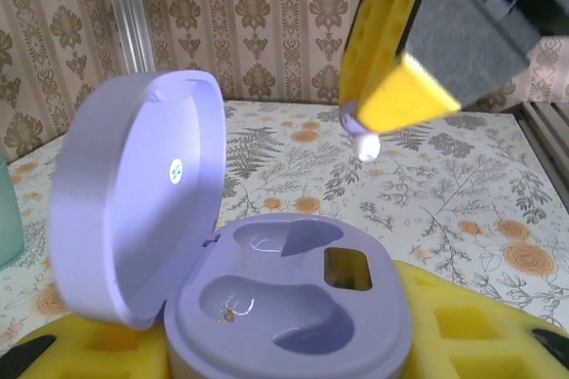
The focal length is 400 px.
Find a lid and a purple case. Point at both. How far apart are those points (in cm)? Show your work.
Lid: at (138, 179), depth ≈ 7.0 cm
Purple case: at (263, 302), depth ≈ 6.7 cm
Gap in the image plane ≈ 3.0 cm
Depth gap = 7.0 - 6.7 = 0.3 cm
Distance = √(gap in the image plane² + depth gap²) = √(3.0² + 0.3²) = 3.0 cm
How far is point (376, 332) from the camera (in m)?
0.056
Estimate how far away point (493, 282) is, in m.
0.322
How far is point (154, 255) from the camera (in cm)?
7.4
